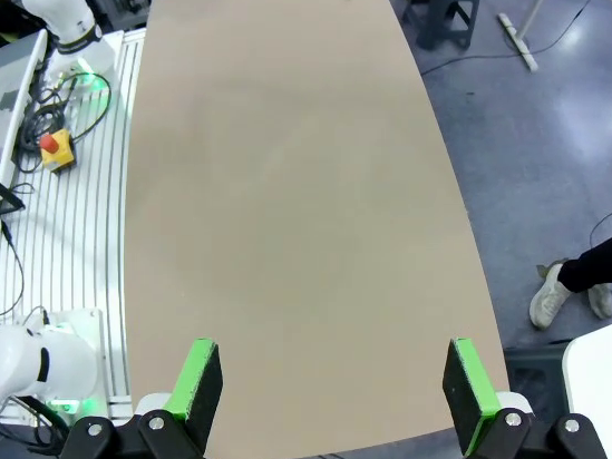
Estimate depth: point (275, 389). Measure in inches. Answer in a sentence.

The scene depth at point (275, 389) is 22.4 inches.

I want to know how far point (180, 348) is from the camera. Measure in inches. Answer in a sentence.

From where the picture was taken, point (180, 348) is about 23.3 inches away.

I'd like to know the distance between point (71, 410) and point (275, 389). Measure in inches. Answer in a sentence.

The direct distance between point (71, 410) and point (275, 389) works out to 17.2 inches.

